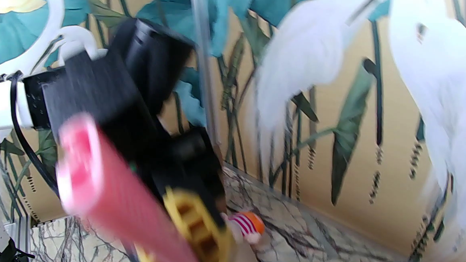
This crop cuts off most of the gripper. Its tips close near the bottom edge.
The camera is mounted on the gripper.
**Question:** How much should the claw move across and up or down to aim at the pink comb, in inches?
**Answer:** Left by 1.2 inches and up by 1.7 inches.

